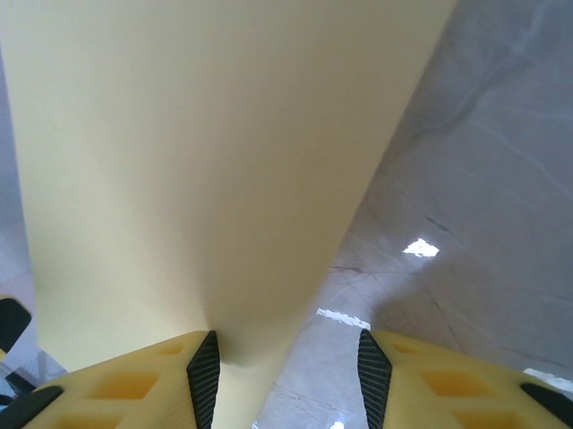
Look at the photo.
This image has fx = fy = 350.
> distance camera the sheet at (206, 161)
Roughly 8.7cm.
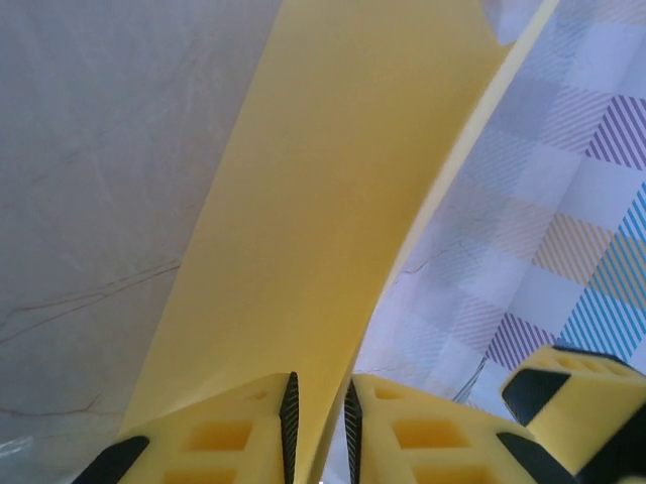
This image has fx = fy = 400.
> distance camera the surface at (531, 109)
Roughly 22.5cm.
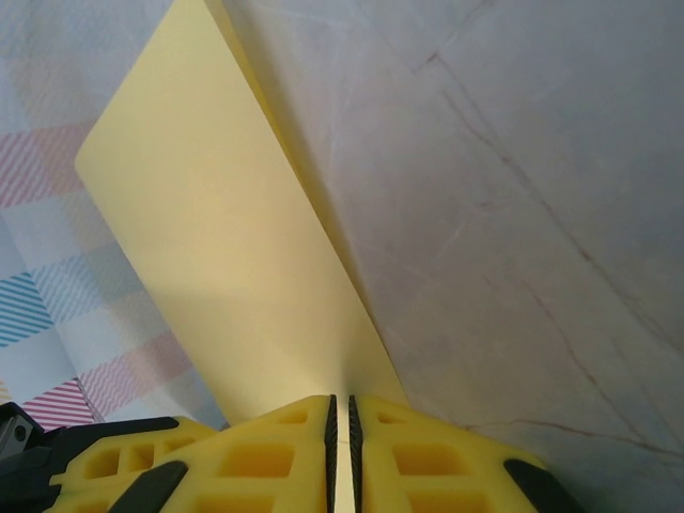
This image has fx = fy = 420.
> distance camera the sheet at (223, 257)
Roughly 11.0cm.
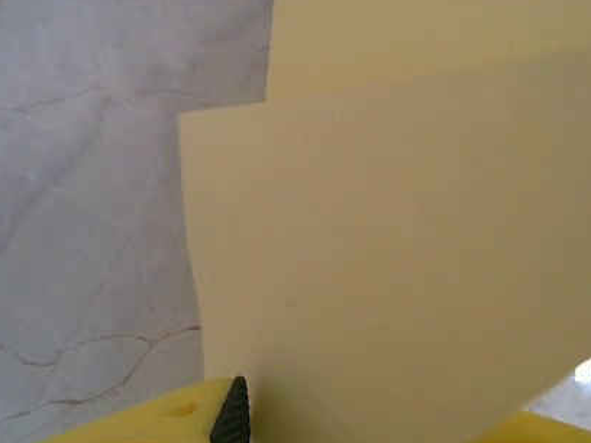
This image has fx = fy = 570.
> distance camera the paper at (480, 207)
Roughly 7.0cm.
